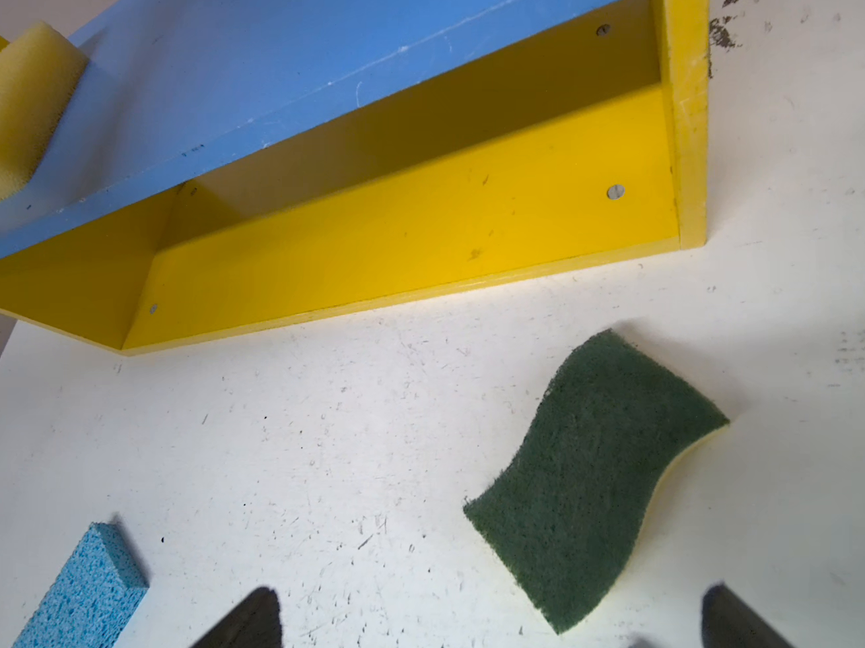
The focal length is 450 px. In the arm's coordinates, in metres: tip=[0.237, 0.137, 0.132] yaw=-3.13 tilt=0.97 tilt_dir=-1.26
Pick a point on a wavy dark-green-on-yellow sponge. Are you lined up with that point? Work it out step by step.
Wavy dark-green-on-yellow sponge: at (622, 414)
Spot straight below the gripper: (593, 597)
Offset right in the picture ≈ 0.021 m
Offset up in the picture ≈ 0.069 m
Picture right, in the arm's axes = (cos(yaw), sin(yaw)) = (cos(-3.13), sin(-3.13)) = (-1.000, -0.012)
Picture up, in the arm's axes = (-sin(yaw), cos(yaw)) = (0.012, -1.000)
Move = offset right × picture right + offset up × picture up = 0.021 × (-1.000, -0.012) + 0.069 × (0.012, -1.000) = (-0.020, -0.069) m
New position = tip + move = (0.237, 0.137) + (-0.020, -0.069) = (0.217, 0.068) m
Distance to move = √((-0.020)² + (-0.069)²) = 0.072 m
Lined up (within 0.02 m)? 0.072 ≥ 0.02, so no
